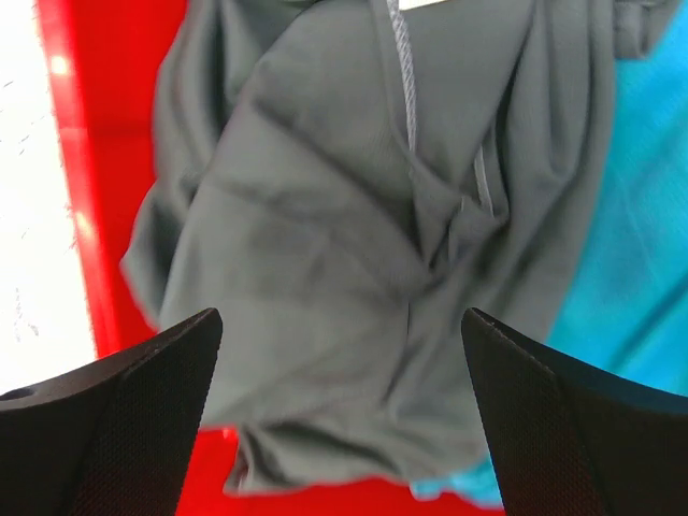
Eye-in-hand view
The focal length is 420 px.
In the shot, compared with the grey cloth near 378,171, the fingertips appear lower.
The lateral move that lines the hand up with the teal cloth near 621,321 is 12 cm to the right.
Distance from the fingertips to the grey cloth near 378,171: 6 cm.
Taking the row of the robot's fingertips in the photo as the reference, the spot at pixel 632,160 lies above it.
